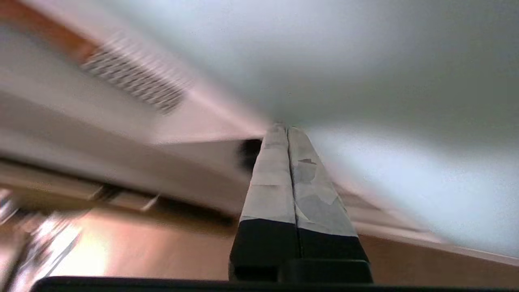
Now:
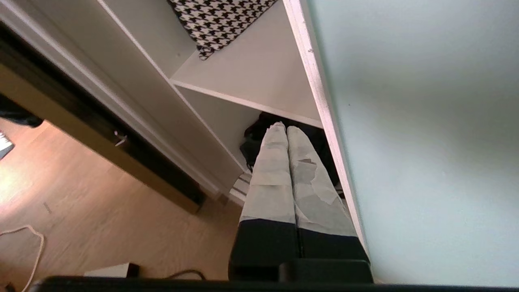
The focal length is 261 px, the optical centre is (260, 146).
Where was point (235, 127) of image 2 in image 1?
[231, 152]
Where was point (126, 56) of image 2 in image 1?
[115, 139]
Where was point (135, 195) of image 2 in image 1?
[181, 238]
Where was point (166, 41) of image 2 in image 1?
[140, 114]
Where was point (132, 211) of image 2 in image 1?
[184, 253]
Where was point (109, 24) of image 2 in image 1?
[92, 123]
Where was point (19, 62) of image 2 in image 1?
[45, 176]
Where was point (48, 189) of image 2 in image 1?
[116, 259]
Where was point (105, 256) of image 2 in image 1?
out of view
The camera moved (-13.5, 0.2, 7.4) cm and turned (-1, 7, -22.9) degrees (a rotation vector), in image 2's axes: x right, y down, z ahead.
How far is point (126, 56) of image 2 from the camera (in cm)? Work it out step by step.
In image 1: (115, 139)
Lens distortion: small
Corrected for the turn = (115, 139) rotated by (1, -7, 22.9) degrees = (87, 67)
Disparity in x = 87 - 126 = -39 px
Pixels from centre = 87 - 260 = -173 px
Depth = (focal length × move right - pixels from centre × move ahead) / disparity = (261 × (-13.5) - (-173) × 7.4) / (-39) = (-3523.5 - (-1280.2)) / (-39) = -2243.3 / (-39) = 57.5 cm
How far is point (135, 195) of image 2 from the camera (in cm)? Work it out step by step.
In image 1: (181, 238)
Lens distortion: small
Corrected for the turn = (181, 238) rotated by (1, -7, 22.9) degrees = (115, 192)
Disparity in x = 115 - 135 = -20 px
Pixels from centre = 115 - 260 = -145 px
Depth = (focal length × move right - pixels from centre × move ahead) / disparity = (261 × (-13.5) - (-145) × 7.4) / (-20) = (-3523.5 - (-1073)) / (-20) = -2450.5 / (-20) = 122.5 cm
